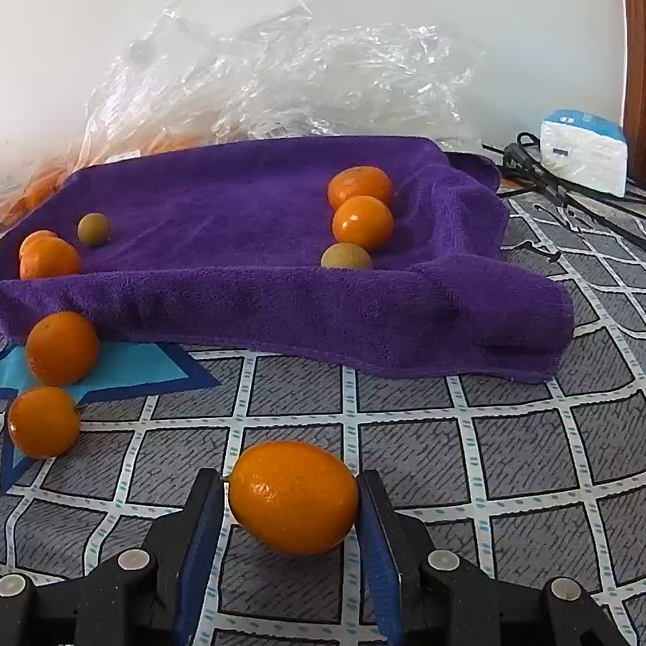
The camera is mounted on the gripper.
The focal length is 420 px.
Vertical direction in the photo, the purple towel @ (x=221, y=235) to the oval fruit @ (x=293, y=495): down.
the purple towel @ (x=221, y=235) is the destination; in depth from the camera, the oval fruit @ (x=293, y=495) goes farther
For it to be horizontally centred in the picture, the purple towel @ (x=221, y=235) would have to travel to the right.
